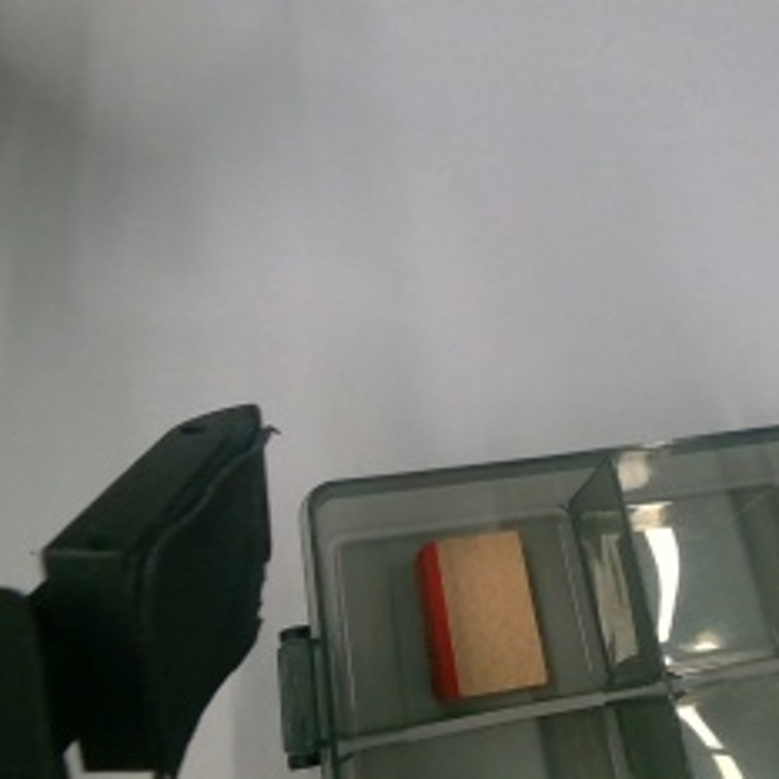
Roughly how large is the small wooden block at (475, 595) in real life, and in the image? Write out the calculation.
Actual size ≈ 3.5 cm
Endpoints: (465, 536), (492, 694)
Size in the image = sqrt((492 - 465)^2 + (694 - 536)^2) = 160 px
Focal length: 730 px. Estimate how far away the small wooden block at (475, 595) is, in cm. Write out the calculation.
Distance = focal length * actual size / size in the image = 730 * 3.5 / 160 = 16.0 cm
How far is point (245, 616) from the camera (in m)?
0.085
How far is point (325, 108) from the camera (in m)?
0.240
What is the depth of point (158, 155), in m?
0.224
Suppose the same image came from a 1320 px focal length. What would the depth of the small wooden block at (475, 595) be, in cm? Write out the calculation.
Distance = focal length * actual size / size in the image = 1320 * 3.5 / 160 = 28.9 cm
